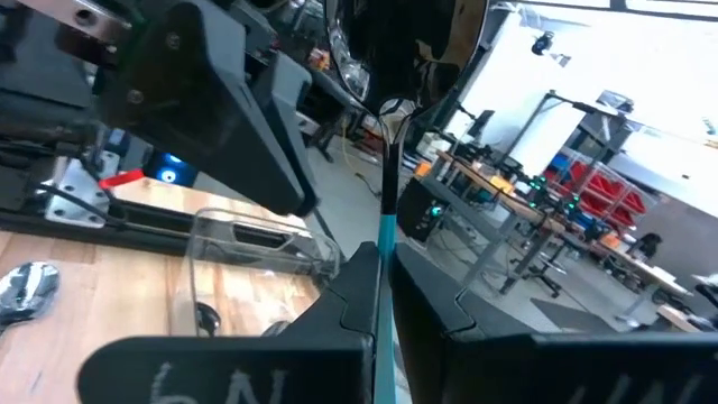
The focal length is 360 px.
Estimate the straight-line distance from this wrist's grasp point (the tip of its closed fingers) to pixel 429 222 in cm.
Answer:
354.8

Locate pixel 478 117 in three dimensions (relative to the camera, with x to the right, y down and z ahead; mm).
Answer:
(1560, -1042, 4673)

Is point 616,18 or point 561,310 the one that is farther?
point 616,18

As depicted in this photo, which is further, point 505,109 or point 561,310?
point 505,109

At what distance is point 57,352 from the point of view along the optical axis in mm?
284

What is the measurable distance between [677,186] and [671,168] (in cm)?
24.4

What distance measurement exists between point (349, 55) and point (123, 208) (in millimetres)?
444

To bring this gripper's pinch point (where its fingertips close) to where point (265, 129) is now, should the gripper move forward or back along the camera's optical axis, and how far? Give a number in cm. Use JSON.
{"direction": "forward", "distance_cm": 2.3}

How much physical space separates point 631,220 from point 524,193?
279.4 centimetres

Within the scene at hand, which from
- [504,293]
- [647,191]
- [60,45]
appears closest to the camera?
[60,45]

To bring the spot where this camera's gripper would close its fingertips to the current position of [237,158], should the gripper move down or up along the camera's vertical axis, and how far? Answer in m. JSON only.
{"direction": "up", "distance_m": 0.033}

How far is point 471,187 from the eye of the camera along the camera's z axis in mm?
3839

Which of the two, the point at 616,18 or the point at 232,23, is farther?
the point at 616,18

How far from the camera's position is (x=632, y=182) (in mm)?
5049

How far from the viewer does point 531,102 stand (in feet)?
16.037

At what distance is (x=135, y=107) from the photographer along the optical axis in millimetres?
132

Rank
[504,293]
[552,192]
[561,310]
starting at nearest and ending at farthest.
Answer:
1. [552,192]
2. [504,293]
3. [561,310]

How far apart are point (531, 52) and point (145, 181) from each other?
5601 millimetres

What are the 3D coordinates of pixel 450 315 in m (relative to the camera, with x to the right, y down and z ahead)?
(0.017, 0.021, 0.065)

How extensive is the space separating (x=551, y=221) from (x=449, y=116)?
2.612 m

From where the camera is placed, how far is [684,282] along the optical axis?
444.3cm

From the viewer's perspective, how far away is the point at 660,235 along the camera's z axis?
15.619ft

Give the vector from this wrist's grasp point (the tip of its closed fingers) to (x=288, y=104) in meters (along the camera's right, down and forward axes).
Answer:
(-0.041, -0.060, 0.054)

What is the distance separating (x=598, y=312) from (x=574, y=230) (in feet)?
5.329

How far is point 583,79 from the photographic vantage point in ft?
15.928

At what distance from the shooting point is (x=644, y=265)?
4.522m

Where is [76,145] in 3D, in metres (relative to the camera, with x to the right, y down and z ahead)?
(-0.279, -0.053, 0.360)
